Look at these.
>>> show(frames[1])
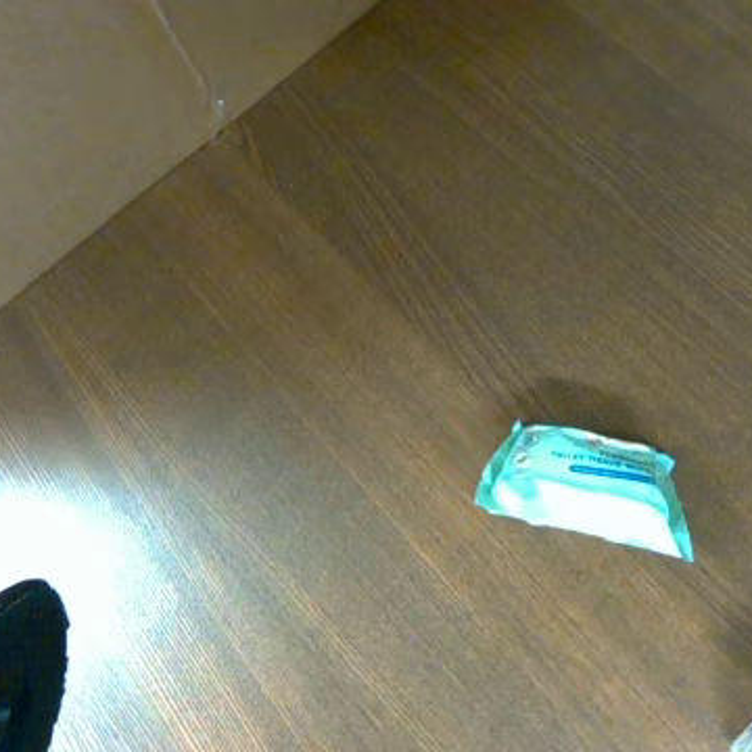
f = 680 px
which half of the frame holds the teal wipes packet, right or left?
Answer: Right.
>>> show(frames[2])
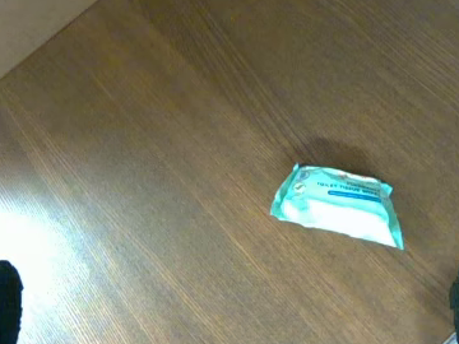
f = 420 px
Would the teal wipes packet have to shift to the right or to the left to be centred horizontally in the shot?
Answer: Left.
